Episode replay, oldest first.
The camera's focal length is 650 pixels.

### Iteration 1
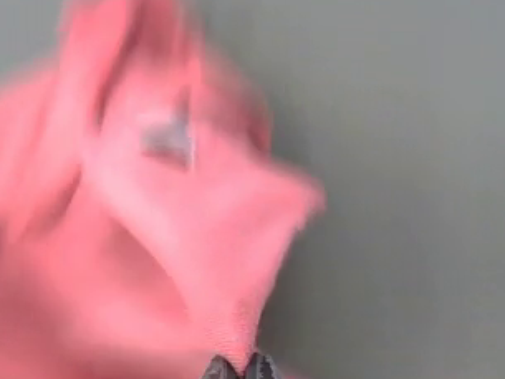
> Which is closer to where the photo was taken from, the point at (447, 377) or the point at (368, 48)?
The point at (447, 377) is closer.
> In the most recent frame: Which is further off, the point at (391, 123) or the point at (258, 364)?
The point at (391, 123) is the farther one.

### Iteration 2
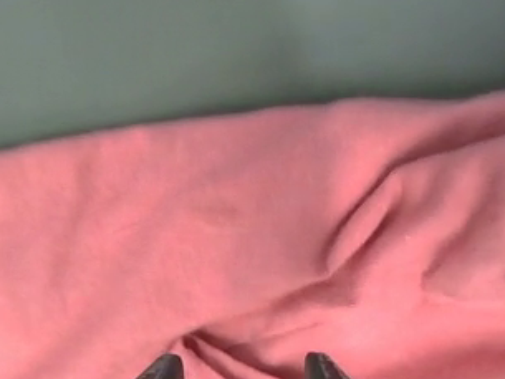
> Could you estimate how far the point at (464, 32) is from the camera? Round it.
The depth is 19 cm.
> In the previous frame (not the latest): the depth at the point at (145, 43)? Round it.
Approximately 50 cm.

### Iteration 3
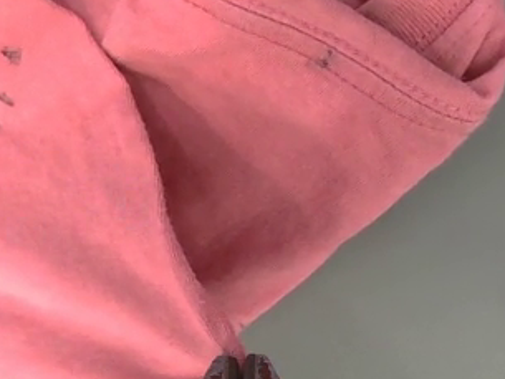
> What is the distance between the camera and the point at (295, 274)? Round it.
19 cm or so.
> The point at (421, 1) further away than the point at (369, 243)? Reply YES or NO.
NO
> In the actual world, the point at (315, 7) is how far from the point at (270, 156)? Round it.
Straight line: 4 cm.
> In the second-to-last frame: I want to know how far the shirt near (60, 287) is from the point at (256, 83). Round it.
About 9 cm, straight-line.

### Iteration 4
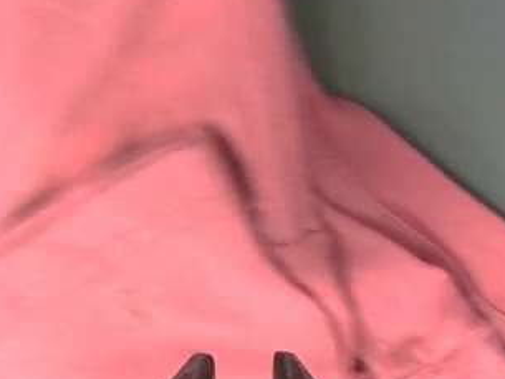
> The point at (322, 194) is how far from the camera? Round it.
About 16 cm.
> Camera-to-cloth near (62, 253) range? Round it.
Its depth is about 20 cm.
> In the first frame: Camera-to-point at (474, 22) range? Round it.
It's 48 cm away.
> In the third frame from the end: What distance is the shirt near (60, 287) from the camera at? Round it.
It's roughly 21 cm from the lens.
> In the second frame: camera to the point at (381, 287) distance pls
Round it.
I'd estimate 19 cm.
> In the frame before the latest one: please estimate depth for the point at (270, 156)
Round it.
About 18 cm.
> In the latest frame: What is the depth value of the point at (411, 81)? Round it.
Depth: 16 cm.
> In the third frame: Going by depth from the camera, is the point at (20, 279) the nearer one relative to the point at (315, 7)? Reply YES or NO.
NO
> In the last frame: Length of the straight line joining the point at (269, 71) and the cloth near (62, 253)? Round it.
My estimate is 9 cm.
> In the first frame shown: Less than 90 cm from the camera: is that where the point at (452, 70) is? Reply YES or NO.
YES
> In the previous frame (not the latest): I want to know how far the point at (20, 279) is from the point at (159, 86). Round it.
It's about 8 cm.
